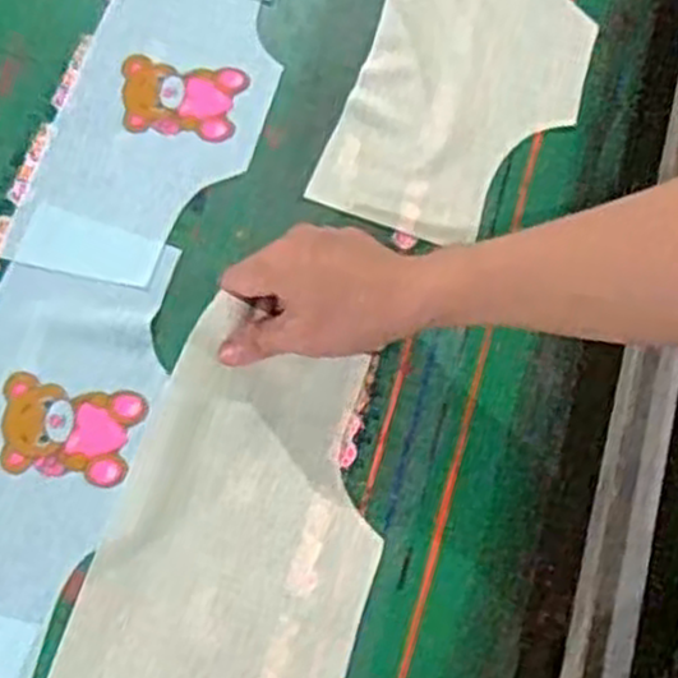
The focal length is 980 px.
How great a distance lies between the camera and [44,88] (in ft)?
2.243

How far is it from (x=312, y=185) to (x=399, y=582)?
0.261 m

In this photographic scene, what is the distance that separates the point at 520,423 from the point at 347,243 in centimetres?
15.2

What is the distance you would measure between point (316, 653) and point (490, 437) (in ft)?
0.531

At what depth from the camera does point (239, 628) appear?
549mm

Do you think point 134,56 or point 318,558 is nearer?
point 318,558

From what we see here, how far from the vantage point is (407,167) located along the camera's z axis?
2.122ft

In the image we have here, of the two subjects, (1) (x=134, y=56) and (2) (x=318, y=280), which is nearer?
(2) (x=318, y=280)

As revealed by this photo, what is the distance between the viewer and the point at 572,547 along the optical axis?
1.872 feet

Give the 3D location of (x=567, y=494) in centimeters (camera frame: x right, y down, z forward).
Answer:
(13.6, 9.3, 58.0)

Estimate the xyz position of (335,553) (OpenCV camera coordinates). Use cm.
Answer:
(-0.2, 12.3, 56.3)

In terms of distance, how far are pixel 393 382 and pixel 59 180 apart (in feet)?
0.856

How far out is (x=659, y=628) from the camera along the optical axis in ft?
1.913

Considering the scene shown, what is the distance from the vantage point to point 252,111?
2.184 feet

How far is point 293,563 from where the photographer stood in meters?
0.562

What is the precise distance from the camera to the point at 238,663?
1.780ft

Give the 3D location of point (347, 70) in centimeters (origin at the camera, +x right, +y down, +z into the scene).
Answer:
(0.7, -18.4, 67.8)

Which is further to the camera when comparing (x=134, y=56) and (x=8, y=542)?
(x=134, y=56)

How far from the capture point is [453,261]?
0.513m

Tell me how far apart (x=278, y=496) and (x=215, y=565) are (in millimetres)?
53

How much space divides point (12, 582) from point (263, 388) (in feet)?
0.591
